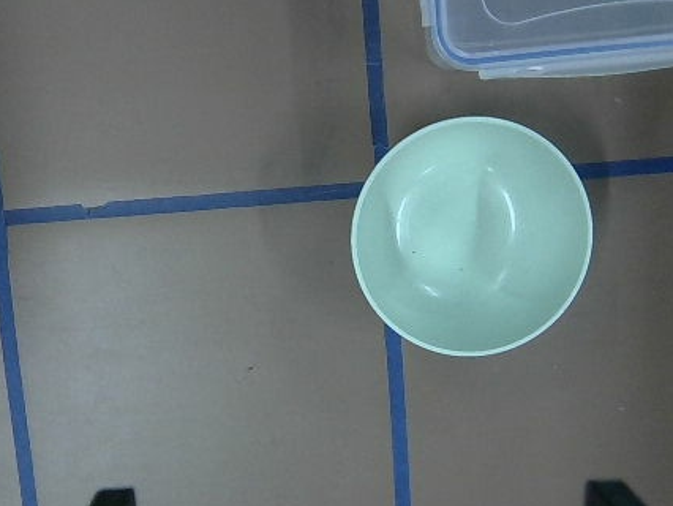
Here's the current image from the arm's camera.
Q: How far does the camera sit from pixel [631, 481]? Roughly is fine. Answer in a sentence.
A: Measured from the camera, pixel [631, 481] is 50 cm away.
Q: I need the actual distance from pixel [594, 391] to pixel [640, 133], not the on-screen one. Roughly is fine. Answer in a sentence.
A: The real-world distance between pixel [594, 391] and pixel [640, 133] is approximately 17 cm.
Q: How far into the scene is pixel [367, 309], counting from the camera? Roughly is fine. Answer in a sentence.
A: Pixel [367, 309] sits 48 cm from the camera.
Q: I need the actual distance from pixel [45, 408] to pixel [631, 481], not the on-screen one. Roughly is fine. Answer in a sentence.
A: Pixel [45, 408] and pixel [631, 481] sit about 39 cm from each other.
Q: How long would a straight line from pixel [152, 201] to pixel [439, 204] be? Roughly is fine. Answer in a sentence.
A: The distance separating pixel [152, 201] and pixel [439, 204] is roughly 18 cm.
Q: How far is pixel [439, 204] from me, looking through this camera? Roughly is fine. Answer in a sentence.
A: The estimated depth of pixel [439, 204] from the camera is 46 cm.
